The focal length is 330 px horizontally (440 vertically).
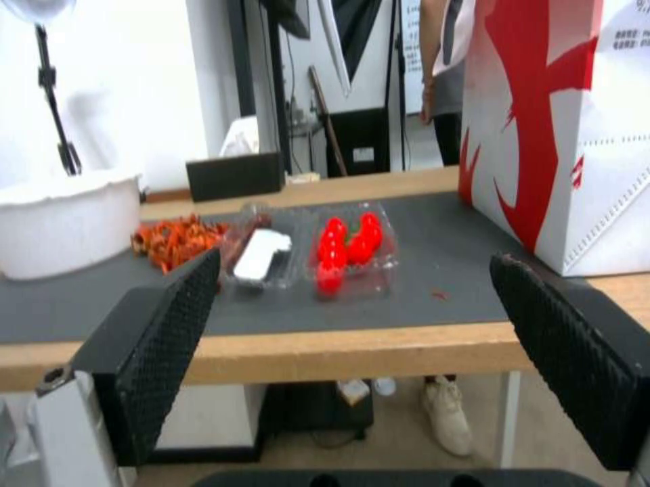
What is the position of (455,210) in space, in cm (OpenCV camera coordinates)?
(22.7, -4.3, 57.5)

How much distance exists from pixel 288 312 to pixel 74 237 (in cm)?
36.5

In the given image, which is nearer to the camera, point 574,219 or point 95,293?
point 574,219

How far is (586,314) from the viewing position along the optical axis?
84 mm

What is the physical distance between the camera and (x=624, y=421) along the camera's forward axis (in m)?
0.07

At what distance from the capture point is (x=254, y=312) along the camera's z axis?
1.220 ft

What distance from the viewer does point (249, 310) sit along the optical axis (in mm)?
375

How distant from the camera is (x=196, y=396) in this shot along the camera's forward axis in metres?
1.14

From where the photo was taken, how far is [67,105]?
932 millimetres

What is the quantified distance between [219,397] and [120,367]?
1.17 m

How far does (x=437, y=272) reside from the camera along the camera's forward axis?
404mm

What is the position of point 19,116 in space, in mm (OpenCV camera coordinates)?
(-899, -276, 957)

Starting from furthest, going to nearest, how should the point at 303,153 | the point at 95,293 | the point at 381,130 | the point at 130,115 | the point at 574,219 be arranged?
the point at 381,130 > the point at 303,153 > the point at 130,115 > the point at 95,293 > the point at 574,219

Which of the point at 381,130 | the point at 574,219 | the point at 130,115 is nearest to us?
the point at 574,219

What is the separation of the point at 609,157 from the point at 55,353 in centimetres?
55.9

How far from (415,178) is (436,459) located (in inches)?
29.62

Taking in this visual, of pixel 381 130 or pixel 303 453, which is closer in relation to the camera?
pixel 303 453

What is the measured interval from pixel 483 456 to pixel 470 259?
91.4cm

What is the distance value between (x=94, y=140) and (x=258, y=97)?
20.86 inches

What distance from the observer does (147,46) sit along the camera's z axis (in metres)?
0.86

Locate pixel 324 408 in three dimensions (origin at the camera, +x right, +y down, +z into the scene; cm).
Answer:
(-0.5, 47.6, 125.4)

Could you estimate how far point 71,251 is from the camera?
1.630ft

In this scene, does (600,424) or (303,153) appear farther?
(303,153)
